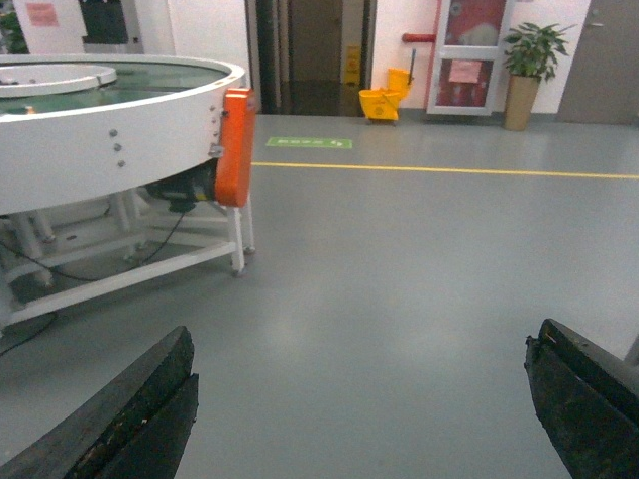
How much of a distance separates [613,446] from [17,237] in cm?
199.4

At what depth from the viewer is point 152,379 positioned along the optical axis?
77mm

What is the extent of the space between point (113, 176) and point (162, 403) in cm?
125.0

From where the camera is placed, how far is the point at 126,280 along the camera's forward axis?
160.9 cm

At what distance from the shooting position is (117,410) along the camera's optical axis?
0.069 meters

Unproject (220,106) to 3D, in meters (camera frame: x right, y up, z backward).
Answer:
(-0.349, 0.472, -1.461)

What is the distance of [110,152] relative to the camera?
1.154 m

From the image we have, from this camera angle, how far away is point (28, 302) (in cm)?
152.8

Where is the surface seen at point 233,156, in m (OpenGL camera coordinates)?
(-0.307, 0.297, -1.478)

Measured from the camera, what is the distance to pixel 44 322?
159.4cm

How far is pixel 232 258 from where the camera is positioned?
1841 mm

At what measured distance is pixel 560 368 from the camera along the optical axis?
89 mm

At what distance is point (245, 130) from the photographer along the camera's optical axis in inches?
58.83

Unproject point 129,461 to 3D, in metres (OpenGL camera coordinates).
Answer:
(-0.034, -0.040, -0.072)

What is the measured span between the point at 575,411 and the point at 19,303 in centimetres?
171.2

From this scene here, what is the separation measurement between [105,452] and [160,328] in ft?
5.360

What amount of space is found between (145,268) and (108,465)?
5.620ft
